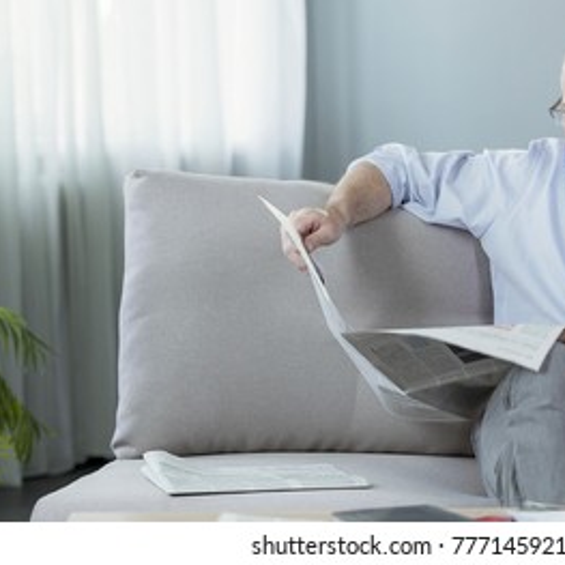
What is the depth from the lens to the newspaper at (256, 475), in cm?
400.0
